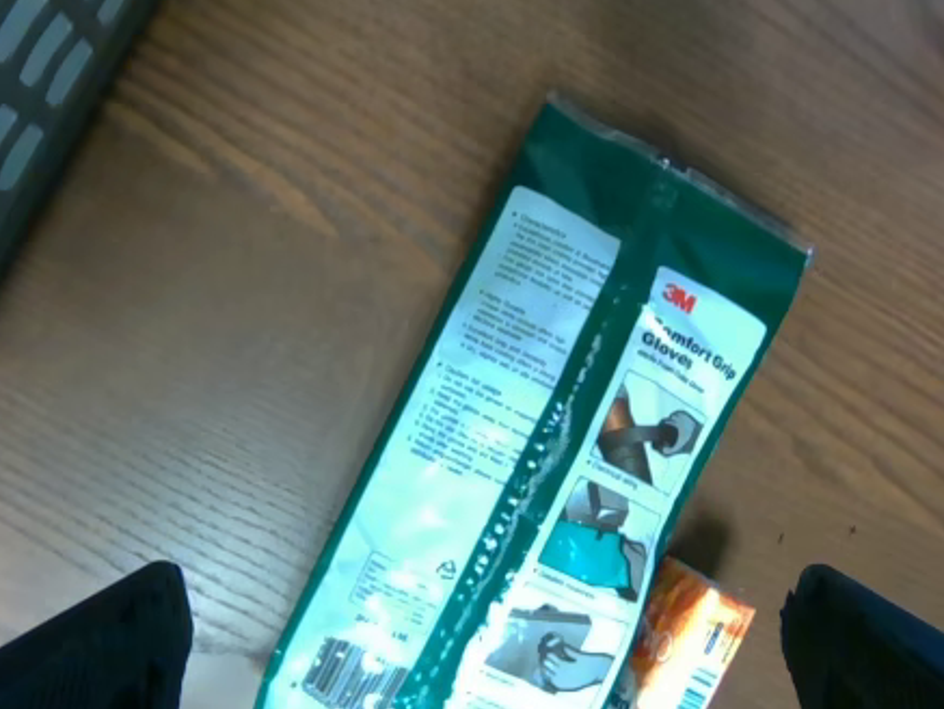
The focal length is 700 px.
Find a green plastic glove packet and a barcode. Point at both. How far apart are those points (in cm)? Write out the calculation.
Green plastic glove packet: pixel (456, 643), depth ≈ 28.1 cm
Barcode: pixel (351, 679), depth ≈ 28.0 cm
Gap in the image plane ≈ 4.5 cm
Depth gap = 28.1 - 28.0 = 0.1 cm
Straight-line distance = √(gap in the image plane² + depth gap²) = √(4.5² + 0.1²) = 4.5 cm
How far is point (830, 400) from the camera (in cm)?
34.8
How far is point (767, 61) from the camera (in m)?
0.346
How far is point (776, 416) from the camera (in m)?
0.344
